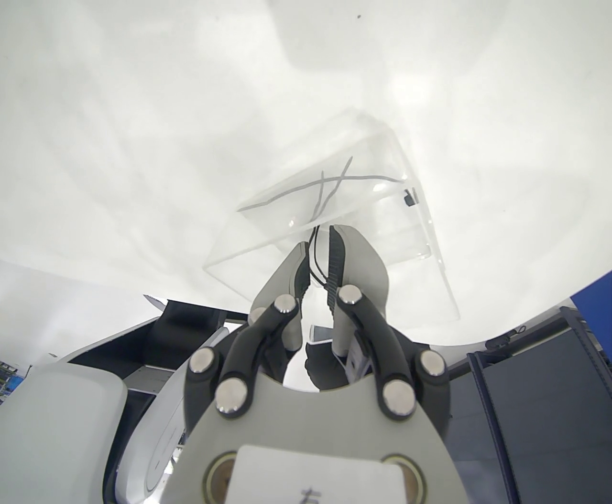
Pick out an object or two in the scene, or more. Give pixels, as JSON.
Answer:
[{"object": "spare tie", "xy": [315, 249]}, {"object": "clear tray", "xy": [430, 267]}]

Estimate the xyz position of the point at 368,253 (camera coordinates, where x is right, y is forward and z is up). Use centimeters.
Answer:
(2.2, 9.8, -0.5)

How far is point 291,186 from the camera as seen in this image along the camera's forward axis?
111 millimetres

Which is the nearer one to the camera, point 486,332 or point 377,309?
point 377,309

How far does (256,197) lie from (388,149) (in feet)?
0.217

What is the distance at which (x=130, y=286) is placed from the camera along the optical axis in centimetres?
19.2

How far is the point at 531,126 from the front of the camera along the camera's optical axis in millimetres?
86

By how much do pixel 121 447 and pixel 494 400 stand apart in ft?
7.214

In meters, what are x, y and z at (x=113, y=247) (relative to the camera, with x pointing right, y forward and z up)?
(-0.150, 0.155, -0.005)

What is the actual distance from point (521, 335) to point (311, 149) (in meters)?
2.128

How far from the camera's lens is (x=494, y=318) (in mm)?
198

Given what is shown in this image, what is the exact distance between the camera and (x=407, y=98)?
0.272 feet

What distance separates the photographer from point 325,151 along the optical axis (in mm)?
98

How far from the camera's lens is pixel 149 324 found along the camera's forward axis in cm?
60.1

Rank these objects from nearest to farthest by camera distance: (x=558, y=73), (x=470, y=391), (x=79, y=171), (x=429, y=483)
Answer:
(x=429, y=483), (x=558, y=73), (x=79, y=171), (x=470, y=391)

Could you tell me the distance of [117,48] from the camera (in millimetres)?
73

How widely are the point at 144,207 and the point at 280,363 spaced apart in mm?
117

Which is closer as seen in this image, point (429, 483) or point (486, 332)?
point (429, 483)
